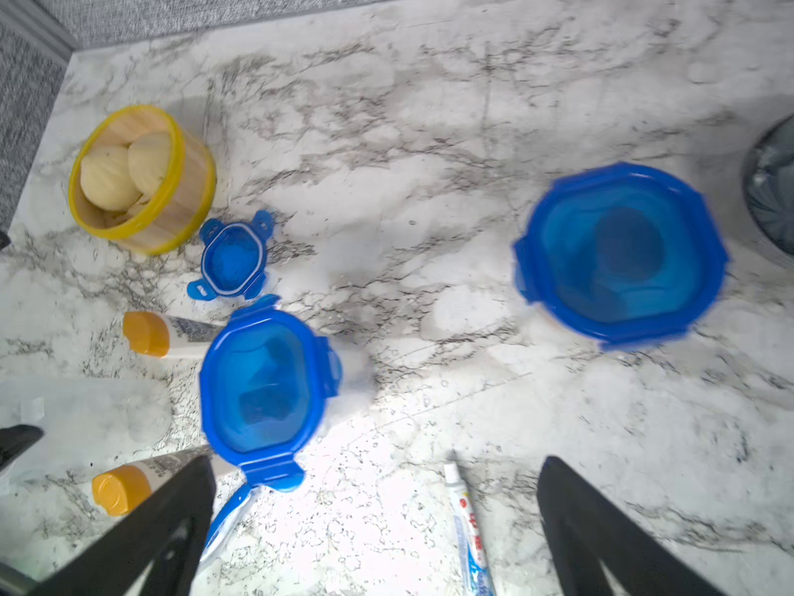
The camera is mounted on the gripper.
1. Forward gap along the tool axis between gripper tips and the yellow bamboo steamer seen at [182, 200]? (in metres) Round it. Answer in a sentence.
Along where the gripper points, the separation between its tips and the yellow bamboo steamer seen at [182, 200] is 0.33 metres.
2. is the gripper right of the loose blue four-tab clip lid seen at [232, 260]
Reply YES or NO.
YES
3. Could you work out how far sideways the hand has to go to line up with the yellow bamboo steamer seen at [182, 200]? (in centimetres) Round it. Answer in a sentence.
The left/right gap between the gripper fingers and the yellow bamboo steamer seen at [182, 200] measures 24 centimetres to the left.
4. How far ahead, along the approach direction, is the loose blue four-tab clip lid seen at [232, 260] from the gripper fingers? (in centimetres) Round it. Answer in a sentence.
For the fingertips to be even with the loose blue four-tab clip lid seen at [232, 260], the arm must advance 31 centimetres.
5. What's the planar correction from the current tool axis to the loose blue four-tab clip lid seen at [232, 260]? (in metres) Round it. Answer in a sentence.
Aligning the claw with the loose blue four-tab clip lid seen at [232, 260] in gripper coordinates takes 0.18 metres to the left and 0.06 metres down.
